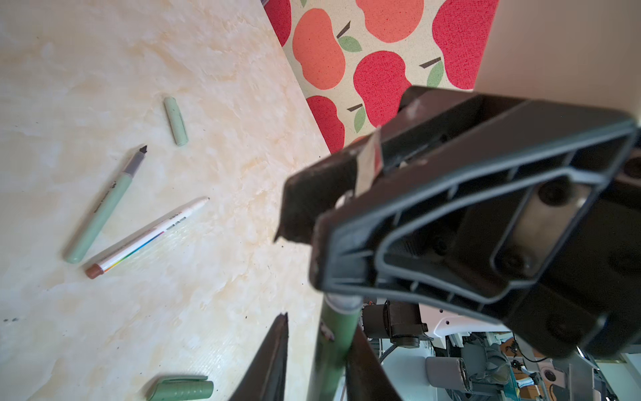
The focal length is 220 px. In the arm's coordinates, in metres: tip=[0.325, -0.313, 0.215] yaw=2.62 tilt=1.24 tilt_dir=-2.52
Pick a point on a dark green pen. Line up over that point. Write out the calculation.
Dark green pen: at (332, 347)
Where the gripper would land: (313, 325)
Offset right in the picture ~ -0.014 m (measured in the arm's xy plane; from this camera angle, the point appears right of the landing spot)
Offset up in the picture ~ -0.007 m
Picture right, in the arm's axes = (cos(yaw), sin(yaw)) = (cos(2.62), sin(2.62)) = (-0.867, 0.498)
Picture up, in the arm's axes = (-sin(yaw), cos(yaw)) = (-0.498, -0.867)
Move = offset right * picture right + offset up * picture up = -0.014 * (-0.867, 0.498) + (-0.007) * (-0.498, -0.867) = (0.016, -0.001) m
New position = tip + move = (0.325, -0.313) + (0.016, -0.001) = (0.341, -0.314) m
Length of the move = sqrt(0.016**2 + (-0.001)**2) = 0.016 m
Lined up already (within 0.02 m)? 0.016 < 0.02, so yes
